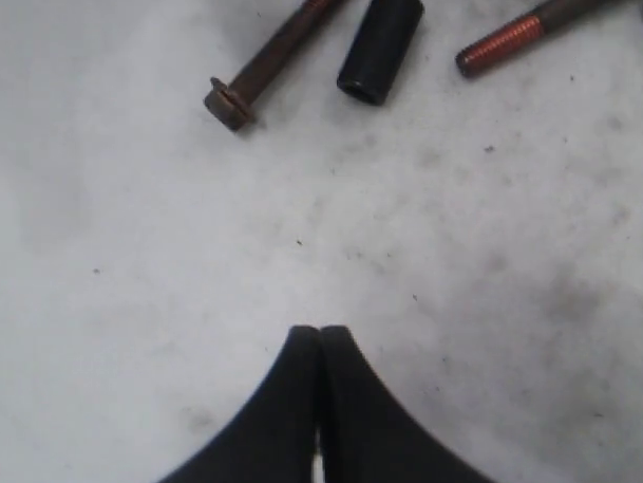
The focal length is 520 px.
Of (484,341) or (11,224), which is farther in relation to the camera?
(11,224)

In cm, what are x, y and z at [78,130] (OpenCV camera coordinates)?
(-9.0, -4.1, 19.2)

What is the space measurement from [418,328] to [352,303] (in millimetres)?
24

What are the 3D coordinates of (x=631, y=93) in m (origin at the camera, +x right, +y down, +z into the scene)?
(0.102, -0.049, 0.169)

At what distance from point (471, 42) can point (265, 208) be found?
9.1 cm

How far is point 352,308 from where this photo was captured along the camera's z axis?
0.592 ft

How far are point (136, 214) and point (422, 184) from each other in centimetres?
10.4

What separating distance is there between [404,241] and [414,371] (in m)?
0.044

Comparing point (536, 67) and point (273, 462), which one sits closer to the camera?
point (273, 462)

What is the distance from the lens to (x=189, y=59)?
0.612 feet

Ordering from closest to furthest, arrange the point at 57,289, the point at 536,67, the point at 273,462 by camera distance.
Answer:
the point at 273,462 < the point at 536,67 < the point at 57,289

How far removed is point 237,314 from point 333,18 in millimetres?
110

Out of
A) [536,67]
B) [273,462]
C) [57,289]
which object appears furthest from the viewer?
[57,289]

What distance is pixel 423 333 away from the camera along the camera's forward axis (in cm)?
17.7

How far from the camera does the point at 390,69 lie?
166mm

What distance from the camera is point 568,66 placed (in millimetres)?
171

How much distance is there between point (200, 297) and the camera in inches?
7.35

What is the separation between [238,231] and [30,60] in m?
0.103

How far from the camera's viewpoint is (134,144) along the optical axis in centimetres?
18.9

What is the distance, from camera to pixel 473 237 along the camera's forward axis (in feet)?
0.576

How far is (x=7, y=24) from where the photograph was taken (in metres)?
0.195

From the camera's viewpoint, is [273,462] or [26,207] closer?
[273,462]

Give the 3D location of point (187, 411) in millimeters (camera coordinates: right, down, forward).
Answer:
(-48, 60, 187)
